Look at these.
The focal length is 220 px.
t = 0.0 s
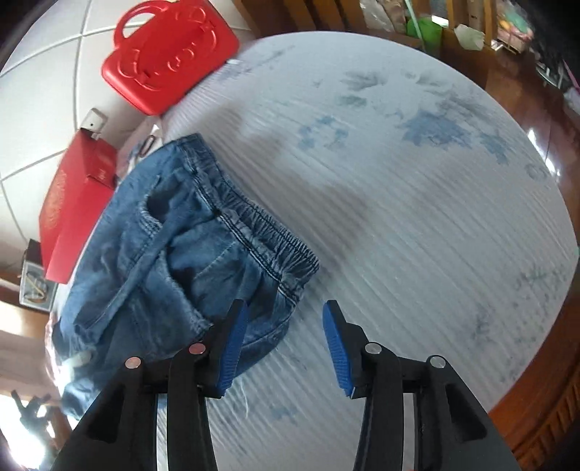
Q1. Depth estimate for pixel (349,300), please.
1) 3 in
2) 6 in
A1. 2

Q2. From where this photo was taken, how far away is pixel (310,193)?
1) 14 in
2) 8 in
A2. 2

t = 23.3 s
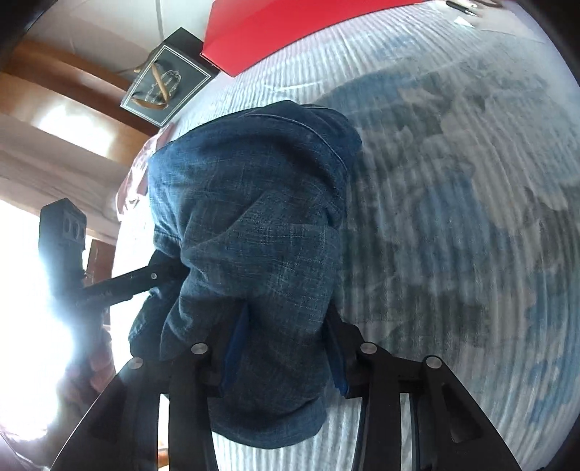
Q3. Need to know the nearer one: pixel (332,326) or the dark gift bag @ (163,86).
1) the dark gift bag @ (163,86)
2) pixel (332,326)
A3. 2

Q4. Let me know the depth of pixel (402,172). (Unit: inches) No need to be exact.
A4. 5 in

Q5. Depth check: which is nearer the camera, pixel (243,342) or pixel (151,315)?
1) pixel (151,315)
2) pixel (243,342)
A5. 2

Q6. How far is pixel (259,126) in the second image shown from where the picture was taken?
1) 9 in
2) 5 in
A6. 2

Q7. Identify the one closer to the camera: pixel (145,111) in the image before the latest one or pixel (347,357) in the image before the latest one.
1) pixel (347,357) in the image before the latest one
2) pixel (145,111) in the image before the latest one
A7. 1

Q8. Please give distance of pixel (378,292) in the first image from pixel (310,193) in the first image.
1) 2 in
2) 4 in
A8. 2

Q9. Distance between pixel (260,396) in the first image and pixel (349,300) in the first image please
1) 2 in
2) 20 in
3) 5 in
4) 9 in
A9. 3

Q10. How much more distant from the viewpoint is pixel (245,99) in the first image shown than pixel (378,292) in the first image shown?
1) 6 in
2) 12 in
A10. 1

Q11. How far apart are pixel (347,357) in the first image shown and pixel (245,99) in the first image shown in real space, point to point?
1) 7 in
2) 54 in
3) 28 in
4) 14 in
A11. 4

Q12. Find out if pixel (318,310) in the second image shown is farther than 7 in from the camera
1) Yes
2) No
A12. 2

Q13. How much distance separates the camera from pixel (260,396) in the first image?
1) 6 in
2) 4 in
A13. 1

